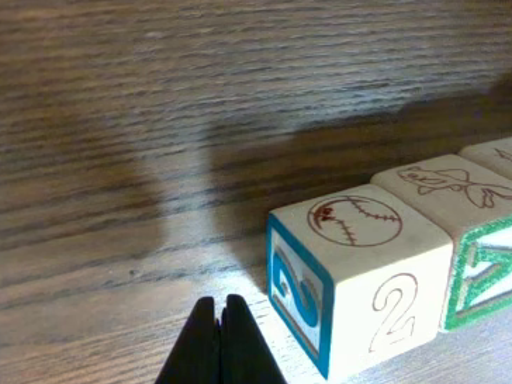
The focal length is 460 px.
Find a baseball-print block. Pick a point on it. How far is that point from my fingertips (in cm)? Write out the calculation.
Where the fingertips would meet: pixel (220, 320), depth ≈ 9.5 cm
Baseball-print block: pixel (359, 255), depth ≈ 9.1 cm
Forward = object depth - fingertip depth = 9.1 - 9.5 = -0.4 cm
Right of the fingertips ≈ 2.8 cm
Down from the fingertips ≈ -1.4 cm
Total distance = √(forward² + right² + down²) = √((-0.4)² + 2.8² + (-1.4)²) = 3.2 cm
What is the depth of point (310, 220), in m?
0.104
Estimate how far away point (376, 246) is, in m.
0.093
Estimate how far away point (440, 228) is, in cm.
9.7
